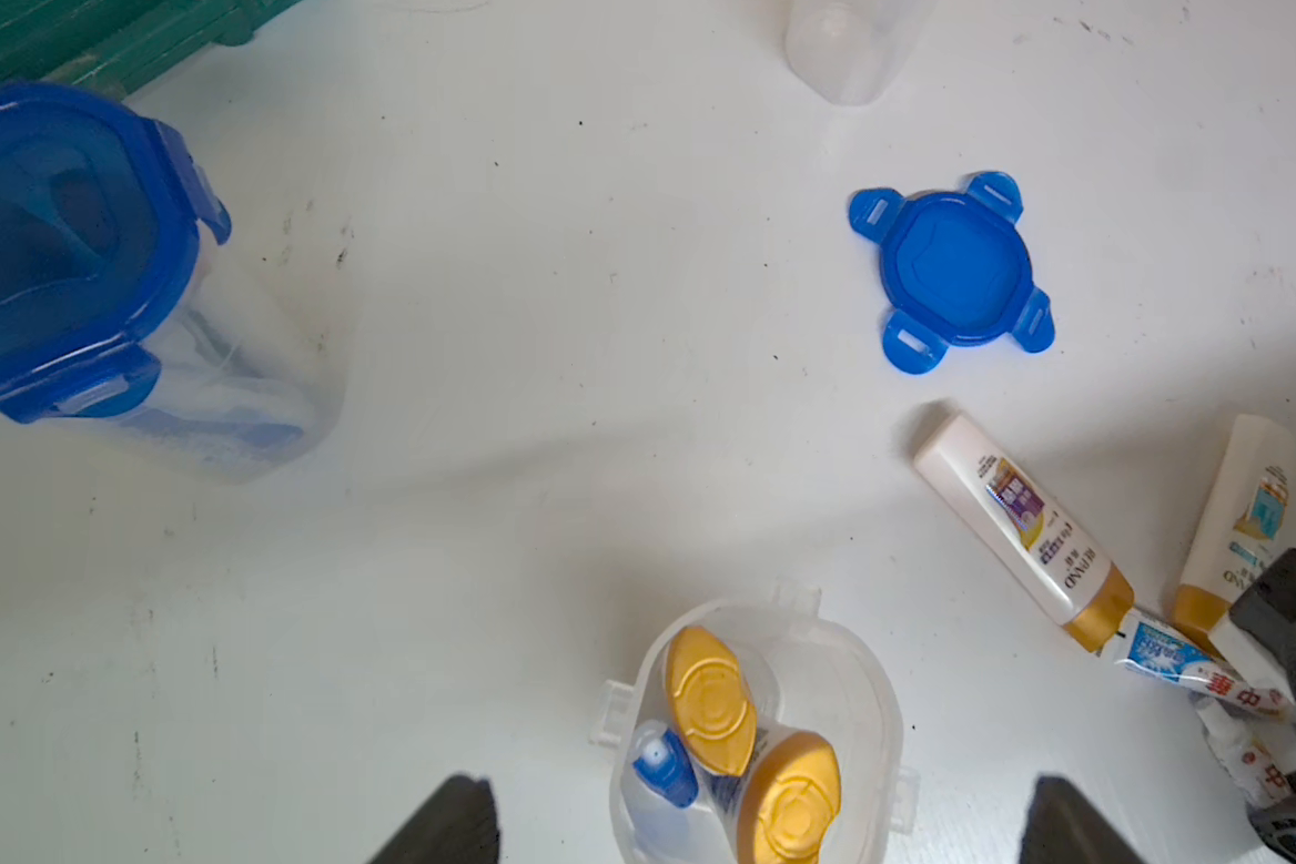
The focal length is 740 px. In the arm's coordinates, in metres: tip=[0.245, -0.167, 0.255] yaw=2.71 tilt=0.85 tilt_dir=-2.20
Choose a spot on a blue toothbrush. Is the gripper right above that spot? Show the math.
Blue toothbrush: pixel (664, 761)
Going straight down, the gripper lands at: (664, 748)
Offset right in the image ≈ 0.000 m
Offset up in the image ≈ -0.003 m
Image right, in the arm's axes = (cos(yaw), sin(yaw)) = (cos(2.71), sin(2.71)) = (-0.908, 0.418)
Image up, in the arm's axes = (-sin(yaw), cos(yaw)) = (-0.418, -0.908)
Move = offset right × image right + offset up × image up = 0.000 × (-0.908, 0.418) + (-0.003) × (-0.418, -0.908) = (0.001, 0.003) m
Target = tip + move = (0.245, -0.167) + (0.001, 0.003) = (0.246, -0.164) m
Length of the move = √(0.001² + 0.003²) = 0.003 m
Lined up (within 0.02 m)? 0.003 < 0.02, so yes
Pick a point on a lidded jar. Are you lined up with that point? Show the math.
Lidded jar: pixel (9, 237)
Going straight down, the gripper lands at: (664, 748)
Offset right in the image ≈ -0.198 m
Offset up in the image ≈ 0.132 m
Image right, in the arm's axes = (cos(yaw), sin(yaw)) = (cos(2.71), sin(2.71)) = (-0.908, 0.418)
Image up, in the arm's axes = (-sin(yaw), cos(yaw)) = (-0.418, -0.908)
Move = offset right × image right + offset up × image up = -0.198 × (-0.908, 0.418) + 0.132 × (-0.418, -0.908) = (0.125, -0.203) m
Target = tip + move = (0.245, -0.167) + (0.125, -0.203) = (0.370, -0.370) m
Length of the move = √(0.125² + (-0.203)²) = 0.238 m
Lined up (within 0.02 m)? 0.238 ≥ 0.02, so no
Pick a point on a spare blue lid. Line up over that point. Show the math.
Spare blue lid: pixel (953, 268)
Going straight down, the gripper lands at: (664, 748)
Offset right in the image ≈ 0.156 m
Offset up in the image ≈ 0.215 m
Image right, in the arm's axes = (cos(yaw), sin(yaw)) = (cos(2.71), sin(2.71)) = (-0.908, 0.418)
Image up, in the arm's axes = (-sin(yaw), cos(yaw)) = (-0.418, -0.908)
Move = offset right × image right + offset up × image up = 0.156 × (-0.908, 0.418) + 0.215 × (-0.418, -0.908) = (-0.232, -0.130) m
Target = tip + move = (0.245, -0.167) + (-0.232, -0.130) = (0.013, -0.297) m
Length of the move = √((-0.232)² + (-0.130)²) = 0.266 m
Lined up to begin with (within 0.02 m)? 0.266 ≥ 0.02, so no
